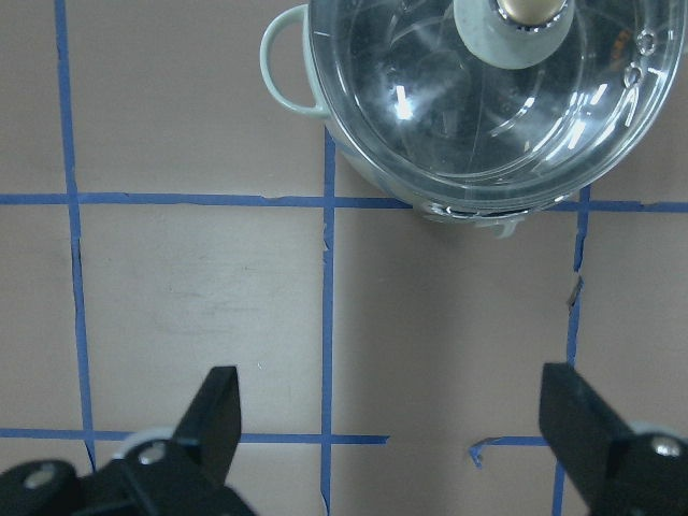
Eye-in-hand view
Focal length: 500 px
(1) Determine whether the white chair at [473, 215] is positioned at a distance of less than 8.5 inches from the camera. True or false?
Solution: Not in view
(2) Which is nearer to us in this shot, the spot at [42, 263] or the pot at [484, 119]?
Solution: The pot at [484, 119]
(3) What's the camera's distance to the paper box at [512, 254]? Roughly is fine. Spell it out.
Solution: Not in view
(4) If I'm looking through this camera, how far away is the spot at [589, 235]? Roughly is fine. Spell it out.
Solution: Eighteen inches
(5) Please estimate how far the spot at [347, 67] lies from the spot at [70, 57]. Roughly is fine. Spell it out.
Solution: Eleven inches
